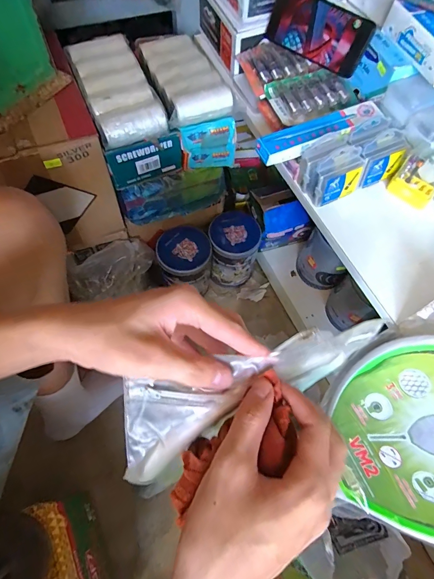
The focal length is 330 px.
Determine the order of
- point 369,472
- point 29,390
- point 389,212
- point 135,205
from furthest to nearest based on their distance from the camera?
point 135,205 → point 389,212 → point 369,472 → point 29,390

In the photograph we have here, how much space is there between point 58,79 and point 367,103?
18.59 inches

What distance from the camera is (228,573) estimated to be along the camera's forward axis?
17.8 cm

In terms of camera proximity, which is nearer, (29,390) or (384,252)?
(29,390)

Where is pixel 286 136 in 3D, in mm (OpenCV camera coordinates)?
(101, -224, 479)

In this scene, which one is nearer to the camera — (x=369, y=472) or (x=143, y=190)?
(x=369, y=472)

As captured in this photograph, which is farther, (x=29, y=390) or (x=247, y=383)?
(x=29, y=390)

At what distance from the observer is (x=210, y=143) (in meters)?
0.542

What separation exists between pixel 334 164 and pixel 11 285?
1.411 feet

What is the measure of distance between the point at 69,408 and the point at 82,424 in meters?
0.059

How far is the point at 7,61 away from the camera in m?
0.415

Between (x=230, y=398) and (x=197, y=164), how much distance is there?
43.6cm

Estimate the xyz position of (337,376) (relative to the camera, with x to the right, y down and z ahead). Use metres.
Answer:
(0.173, 0.124, 0.476)

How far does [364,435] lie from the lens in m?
0.449

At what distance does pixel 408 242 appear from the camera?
0.537 m

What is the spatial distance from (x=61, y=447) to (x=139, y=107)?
66.3 centimetres

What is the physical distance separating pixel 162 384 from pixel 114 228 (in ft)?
1.447

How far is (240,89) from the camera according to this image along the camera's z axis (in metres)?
0.606

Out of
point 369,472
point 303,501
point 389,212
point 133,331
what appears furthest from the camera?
point 389,212

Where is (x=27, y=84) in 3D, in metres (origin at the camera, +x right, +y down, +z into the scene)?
(-0.262, -0.283, 0.458)

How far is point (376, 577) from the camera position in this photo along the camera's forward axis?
0.464m

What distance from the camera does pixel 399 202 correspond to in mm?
520

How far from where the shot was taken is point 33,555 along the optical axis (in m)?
0.429
